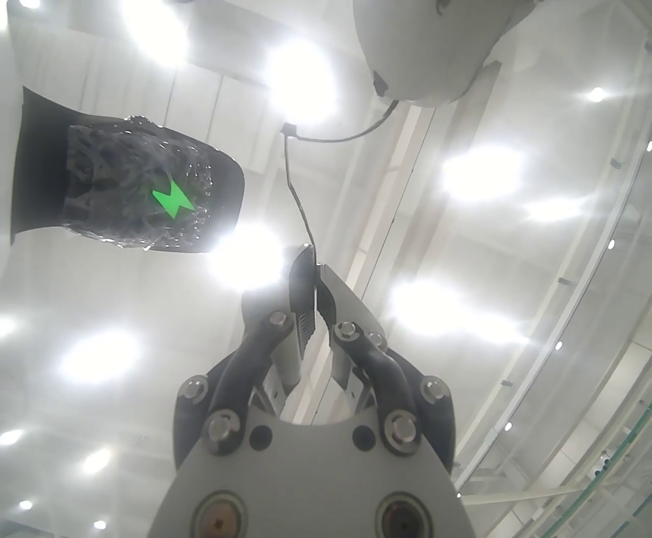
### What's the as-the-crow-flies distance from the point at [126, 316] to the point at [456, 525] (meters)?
4.64

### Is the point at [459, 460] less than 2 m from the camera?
no

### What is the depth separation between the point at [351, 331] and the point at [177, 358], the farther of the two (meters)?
3.87

